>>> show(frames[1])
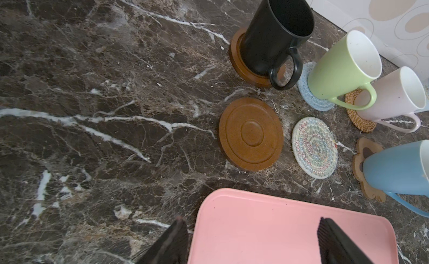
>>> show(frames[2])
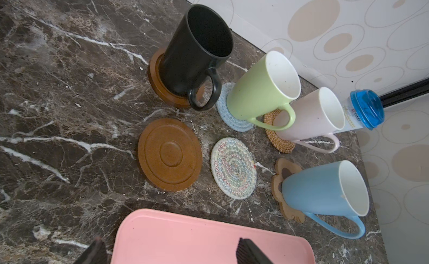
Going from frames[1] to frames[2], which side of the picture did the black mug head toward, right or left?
Left
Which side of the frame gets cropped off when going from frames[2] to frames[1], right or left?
Right
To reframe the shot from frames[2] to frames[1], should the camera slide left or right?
Left
